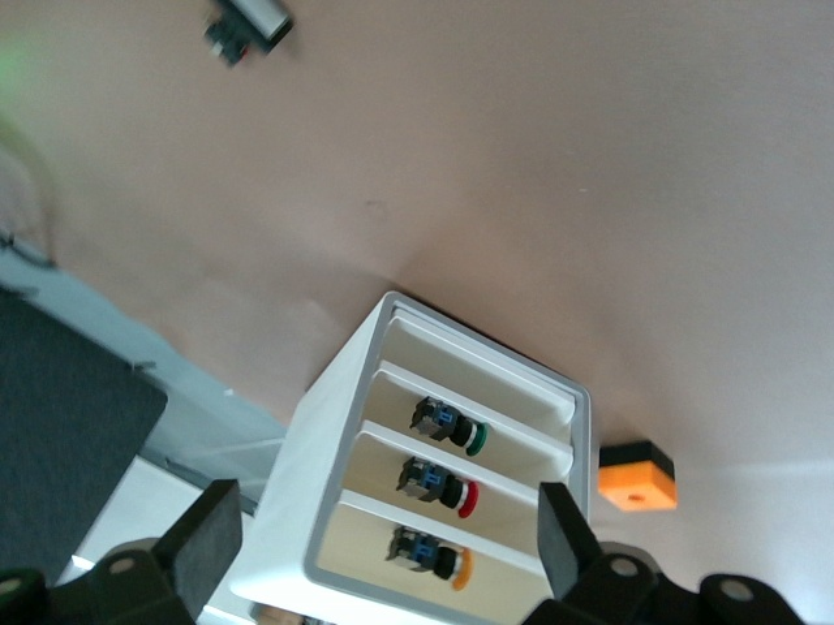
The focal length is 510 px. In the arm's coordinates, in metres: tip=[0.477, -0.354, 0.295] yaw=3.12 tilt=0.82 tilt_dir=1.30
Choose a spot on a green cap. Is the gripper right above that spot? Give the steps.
Green cap: at (451, 429)
Spot straight below the gripper: (508, 83)
Gap right in the image ≈ -0.011 m
Gap up in the image ≈ -0.320 m
Image right, in the arm's axes = (cos(yaw), sin(yaw)) = (cos(3.12), sin(3.12)) = (-1.000, 0.022)
Image up, in the arm's axes = (-sin(yaw), cos(yaw)) = (-0.022, -1.000)
Move = gap right × image right + gap up × image up = -0.011 × (-1.000, 0.022) + (-0.320) × (-0.022, -1.000) = (0.018, 0.320) m
New position = tip + move = (0.477, -0.354) + (0.018, 0.320) = (0.495, -0.034) m
Distance to move = √(0.018² + 0.320²) = 0.321 m
Lined up (within 0.02 m)? 0.321 ≥ 0.02, so no
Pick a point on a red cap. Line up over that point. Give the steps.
Red cap: at (469, 500)
Spot straight below the gripper: (508, 83)
Gap right in the image ≈ 0.021 m, ignoring height (the point only appears left of the landing spot because of the viewpoint)
Gap up in the image ≈ -0.344 m
Image right, in the arm's axes = (cos(yaw), sin(yaw)) = (cos(3.12), sin(3.12)) = (-1.000, 0.022)
Image up, in the arm's axes = (-sin(yaw), cos(yaw)) = (-0.022, -1.000)
Move = gap right × image right + gap up × image up = 0.021 × (-1.000, 0.022) + (-0.344) × (-0.022, -1.000) = (-0.013, 0.344) m
New position = tip + move = (0.477, -0.354) + (-0.013, 0.344) = (0.464, -0.010) m
Distance to move = √((-0.013)² + 0.344²) = 0.344 m
Lined up already (within 0.02 m)? 0.344 ≥ 0.02, so no
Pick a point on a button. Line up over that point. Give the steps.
Button: at (431, 557)
Spot straight below the gripper: (508, 83)
Gap right in the image ≈ -0.004 m
Gap up in the image ≈ -0.335 m
Image right, in the arm's axes = (cos(yaw), sin(yaw)) = (cos(3.12), sin(3.12)) = (-1.000, 0.022)
Image up, in the arm's axes = (-sin(yaw), cos(yaw)) = (-0.022, -1.000)
Move = gap right × image right + gap up × image up = -0.004 × (-1.000, 0.022) + (-0.335) × (-0.022, -1.000) = (0.011, 0.335) m
New position = tip + move = (0.477, -0.354) + (0.011, 0.335) = (0.488, -0.019) m
Distance to move = √(0.011² + 0.335²) = 0.335 m
Lined up already (within 0.02 m)? 0.335 ≥ 0.02, so no
